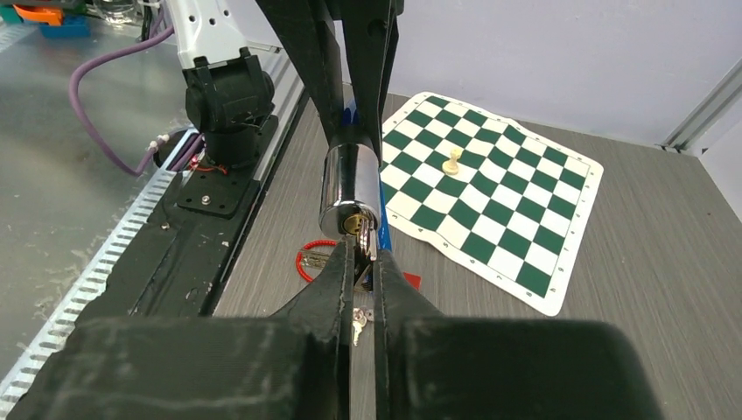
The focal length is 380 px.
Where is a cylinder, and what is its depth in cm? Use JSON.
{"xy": [351, 200], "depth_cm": 14.2}
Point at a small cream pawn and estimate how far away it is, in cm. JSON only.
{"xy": [451, 164], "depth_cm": 55.1}
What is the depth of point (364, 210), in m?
0.144
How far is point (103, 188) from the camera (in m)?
0.448
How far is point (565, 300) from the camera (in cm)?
44.3
